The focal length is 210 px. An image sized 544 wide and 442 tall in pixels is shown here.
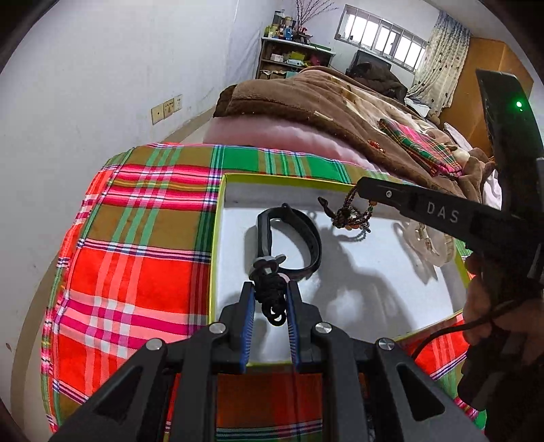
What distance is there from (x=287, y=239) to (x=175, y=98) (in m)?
1.154

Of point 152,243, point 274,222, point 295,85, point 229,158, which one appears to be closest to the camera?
point 152,243

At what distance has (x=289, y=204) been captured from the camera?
0.206 metres

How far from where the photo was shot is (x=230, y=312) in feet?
0.283

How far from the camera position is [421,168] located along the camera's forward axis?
1.469ft

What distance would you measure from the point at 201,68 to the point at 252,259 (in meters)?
1.357

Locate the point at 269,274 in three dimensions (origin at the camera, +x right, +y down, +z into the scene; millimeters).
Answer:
(1, 23, 116)

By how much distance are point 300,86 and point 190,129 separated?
0.978 m

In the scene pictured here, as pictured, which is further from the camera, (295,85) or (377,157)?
(295,85)

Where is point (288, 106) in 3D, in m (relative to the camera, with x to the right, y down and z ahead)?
(0.039, -0.252, 0.357)

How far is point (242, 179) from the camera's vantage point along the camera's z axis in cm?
18.4

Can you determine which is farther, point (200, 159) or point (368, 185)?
point (200, 159)

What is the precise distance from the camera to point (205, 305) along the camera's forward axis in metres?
0.138

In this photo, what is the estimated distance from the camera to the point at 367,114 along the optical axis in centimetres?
61.8

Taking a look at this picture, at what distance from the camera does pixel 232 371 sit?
0.061m

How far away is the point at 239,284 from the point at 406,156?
588mm

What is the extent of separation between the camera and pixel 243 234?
181 millimetres

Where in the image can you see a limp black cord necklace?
(270, 299)
